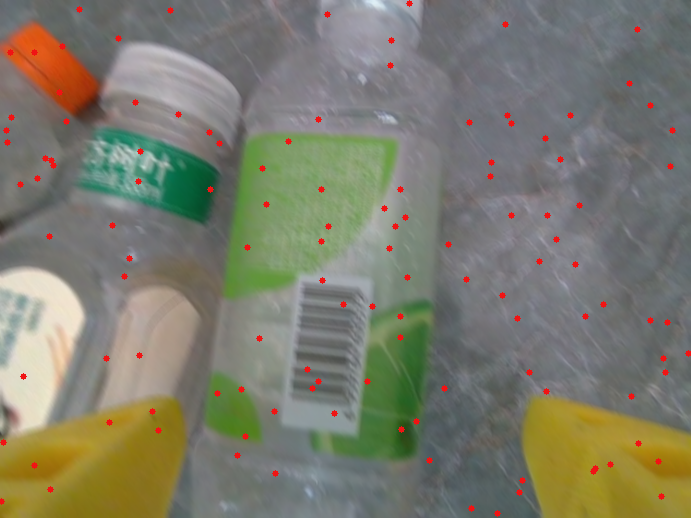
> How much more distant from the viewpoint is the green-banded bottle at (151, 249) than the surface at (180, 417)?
about 2.6 cm
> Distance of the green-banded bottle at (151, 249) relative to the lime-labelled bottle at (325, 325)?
about 5.8 cm
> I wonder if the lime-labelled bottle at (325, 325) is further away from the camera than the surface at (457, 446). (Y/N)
N
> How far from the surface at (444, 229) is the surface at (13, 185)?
about 16.8 cm
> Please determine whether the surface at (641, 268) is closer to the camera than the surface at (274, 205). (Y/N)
N
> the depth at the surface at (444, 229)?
about 15.1 cm
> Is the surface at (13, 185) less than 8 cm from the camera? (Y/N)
N
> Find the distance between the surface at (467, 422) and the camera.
about 14.1 cm
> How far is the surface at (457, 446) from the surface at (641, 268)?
about 8.5 cm
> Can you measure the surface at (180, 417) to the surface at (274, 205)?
about 5.2 cm
